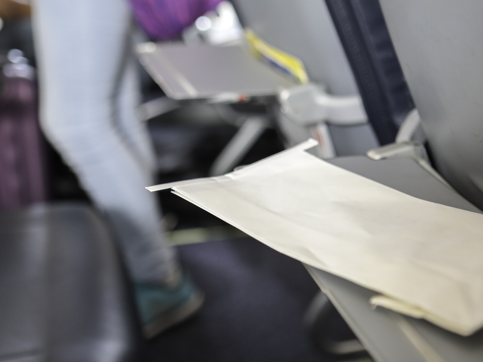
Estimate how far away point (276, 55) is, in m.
0.835
